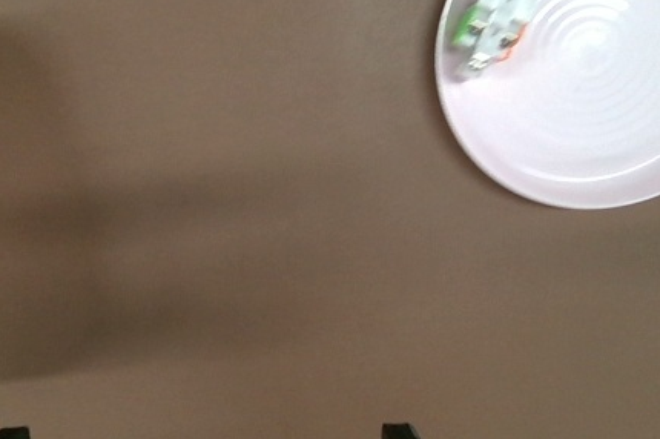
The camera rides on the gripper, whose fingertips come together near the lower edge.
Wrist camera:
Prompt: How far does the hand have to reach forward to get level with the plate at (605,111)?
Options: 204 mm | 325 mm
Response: 204 mm

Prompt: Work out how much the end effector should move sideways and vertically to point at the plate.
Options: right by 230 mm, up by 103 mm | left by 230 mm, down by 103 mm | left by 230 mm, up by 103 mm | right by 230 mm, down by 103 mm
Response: right by 230 mm, up by 103 mm

